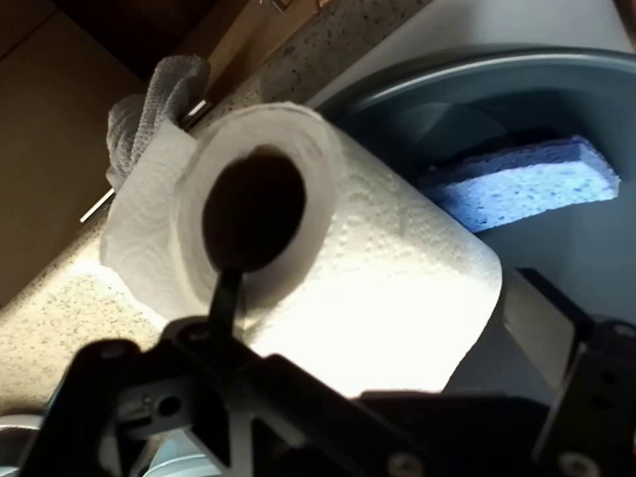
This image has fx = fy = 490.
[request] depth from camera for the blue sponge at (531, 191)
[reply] approx. 322 millimetres
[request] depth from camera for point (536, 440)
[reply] approx. 87 millimetres
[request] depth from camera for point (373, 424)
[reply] approx. 78 millimetres
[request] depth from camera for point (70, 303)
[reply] approx. 469 millimetres
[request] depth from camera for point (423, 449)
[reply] approx. 73 millimetres
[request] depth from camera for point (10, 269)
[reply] approx. 603 millimetres
